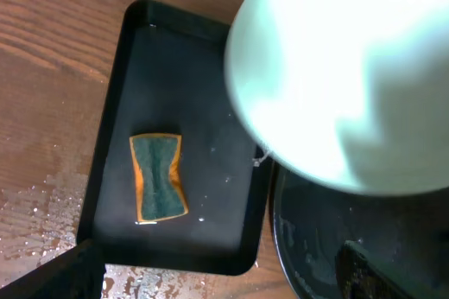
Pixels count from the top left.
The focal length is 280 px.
**The sponge seen at (x=161, y=206) — how wide is it in reality (millimeters)?**
44 mm

**Longest visible extent of the sponge seen at (x=161, y=206) (millimeters)?**
About 92 mm, I think.

**I want to know how far the sponge seen at (x=161, y=206) is from the camera. (in millimeters)**
298 mm or so.

**How far from the camera would you say the tray seen at (x=167, y=98) is (millimeters)?**
327 mm from the camera.

